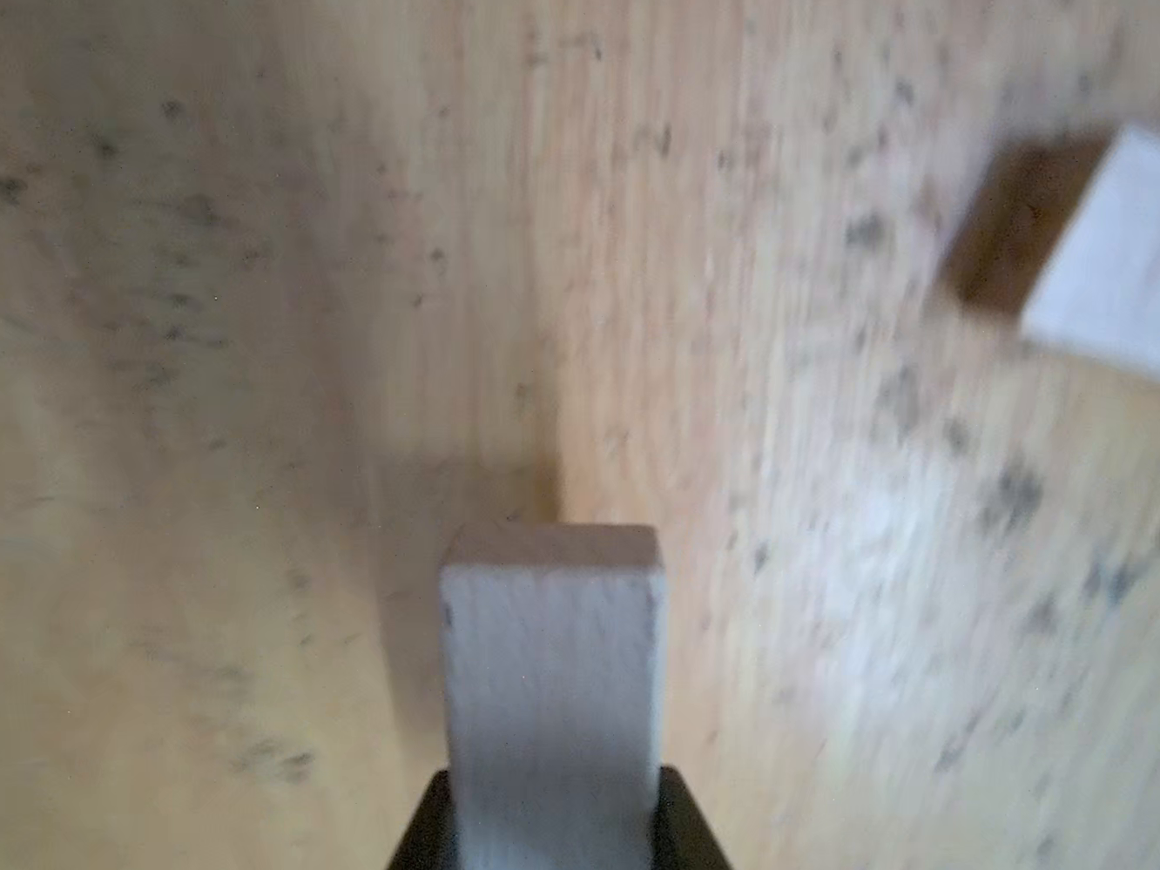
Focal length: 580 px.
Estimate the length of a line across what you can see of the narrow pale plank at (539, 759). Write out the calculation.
Real span ≈ 2.7 cm
Edge pixels: (450, 759), (658, 759)
Span in the image = 658 − 450 = 208 px
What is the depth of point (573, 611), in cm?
6.9
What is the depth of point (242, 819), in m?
0.157
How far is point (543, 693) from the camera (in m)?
0.072
